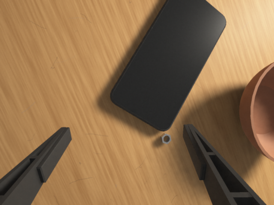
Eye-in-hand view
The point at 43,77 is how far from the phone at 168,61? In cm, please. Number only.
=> 11.8
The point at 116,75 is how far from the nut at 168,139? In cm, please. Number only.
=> 8.5
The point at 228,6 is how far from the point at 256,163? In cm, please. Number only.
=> 18.9
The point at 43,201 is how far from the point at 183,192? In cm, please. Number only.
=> 13.8
